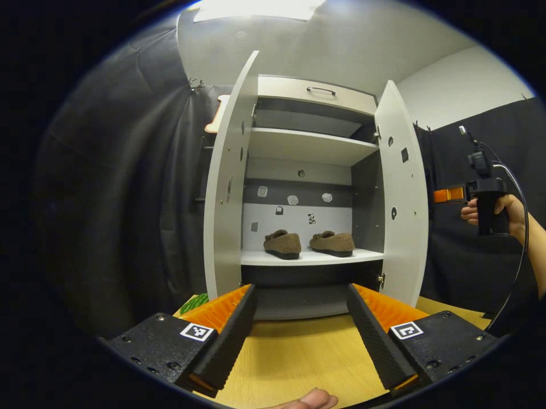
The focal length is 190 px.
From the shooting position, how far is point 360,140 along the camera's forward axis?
2.227 feet

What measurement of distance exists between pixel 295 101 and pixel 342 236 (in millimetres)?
554

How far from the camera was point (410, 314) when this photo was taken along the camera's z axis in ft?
0.225

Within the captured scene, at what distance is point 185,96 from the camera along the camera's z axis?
79.0 cm

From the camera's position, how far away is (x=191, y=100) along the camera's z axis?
85.9 centimetres

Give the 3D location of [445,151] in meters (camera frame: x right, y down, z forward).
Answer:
(1.099, -0.415, 0.734)

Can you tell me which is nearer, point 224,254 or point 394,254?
point 224,254

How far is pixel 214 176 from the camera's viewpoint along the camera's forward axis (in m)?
0.237

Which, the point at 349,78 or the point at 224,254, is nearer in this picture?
the point at 224,254

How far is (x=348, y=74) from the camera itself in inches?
56.86

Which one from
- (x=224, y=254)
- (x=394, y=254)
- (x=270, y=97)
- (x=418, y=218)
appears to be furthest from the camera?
(x=270, y=97)

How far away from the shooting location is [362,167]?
0.675 m

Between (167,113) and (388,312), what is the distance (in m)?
1.020

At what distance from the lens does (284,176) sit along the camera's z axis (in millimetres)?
745

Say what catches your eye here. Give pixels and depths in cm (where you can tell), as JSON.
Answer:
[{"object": "wooden table", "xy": [301, 358]}, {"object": "cabinet shelf", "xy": [309, 258], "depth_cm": 51.8}]

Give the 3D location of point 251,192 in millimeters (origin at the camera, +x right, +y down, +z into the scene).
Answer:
(-89, -53, 730)

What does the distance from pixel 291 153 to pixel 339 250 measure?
45.0cm

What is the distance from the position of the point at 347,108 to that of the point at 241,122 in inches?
17.91
